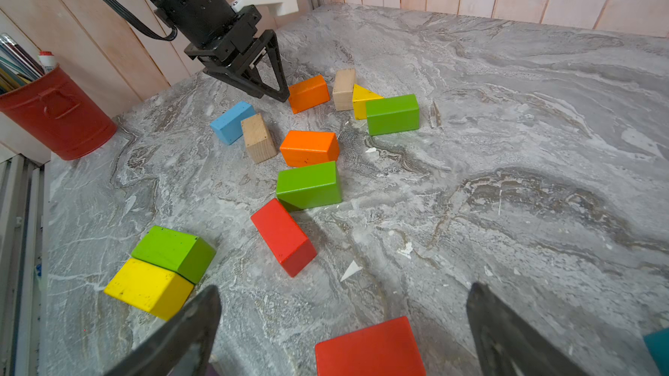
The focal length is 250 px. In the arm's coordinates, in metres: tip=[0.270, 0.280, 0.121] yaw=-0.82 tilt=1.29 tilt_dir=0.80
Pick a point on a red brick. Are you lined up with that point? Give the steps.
Red brick: at (370, 351)
Where the gripper would land if lowered vertically: (372, 351)
Gap right in the image ~ -0.001 m
Gap up in the image ~ 0.000 m
Image right, in the arm's axes = (cos(yaw), sin(yaw)) = (cos(-0.82), sin(-0.82)) = (0.682, -0.731)
Image up, in the arm's axes = (-sin(yaw), cos(yaw)) = (0.731, 0.682)
Move = gap right * image right + gap up * image up = -0.001 * (0.682, -0.731) + 0.000 * (0.731, 0.682) = (-0.001, 0.001) m
Target = tip + move = (0.270, 0.280) + (-0.001, 0.001) = (0.269, 0.281) m
Distance to move = sqrt((-0.001)**2 + 0.001**2) = 0.001 m
Lined up (within 0.02 m)? 0.001 < 0.02, so yes
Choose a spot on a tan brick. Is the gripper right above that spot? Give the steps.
Tan brick: at (257, 137)
Where the gripper would land if lowered vertically: (372, 351)
Gap right in the image ~ -0.125 m
Gap up in the image ~ 0.204 m
Image right, in the arm's axes = (cos(yaw), sin(yaw)) = (cos(-0.82), sin(-0.82)) = (0.682, -0.731)
Image up, in the arm's axes = (-sin(yaw), cos(yaw)) = (0.731, 0.682)
Move = gap right * image right + gap up * image up = -0.125 * (0.682, -0.731) + 0.204 * (0.731, 0.682) = (0.064, 0.231) m
Target = tip + move = (0.270, 0.280) + (0.064, 0.231) = (0.334, 0.511) m
Distance to move = sqrt(0.064**2 + 0.231**2) = 0.240 m
Lined up (within 0.02 m)? 0.240 >= 0.02, so no
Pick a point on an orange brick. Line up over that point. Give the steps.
Orange brick: at (308, 92)
Where the gripper would land if lowered vertically: (372, 351)
Gap right in the image ~ -0.072 m
Gap up in the image ~ 0.291 m
Image right, in the arm's axes = (cos(yaw), sin(yaw)) = (cos(-0.82), sin(-0.82)) = (0.682, -0.731)
Image up, in the arm's axes = (-sin(yaw), cos(yaw)) = (0.731, 0.682)
Move = gap right * image right + gap up * image up = -0.072 * (0.682, -0.731) + 0.291 * (0.731, 0.682) = (0.164, 0.251) m
Target = tip + move = (0.270, 0.280) + (0.164, 0.251) = (0.434, 0.531) m
Distance to move = sqrt(0.164**2 + 0.251**2) = 0.300 m
Lined up before the move (within 0.02 m)? 0.300 >= 0.02, so no
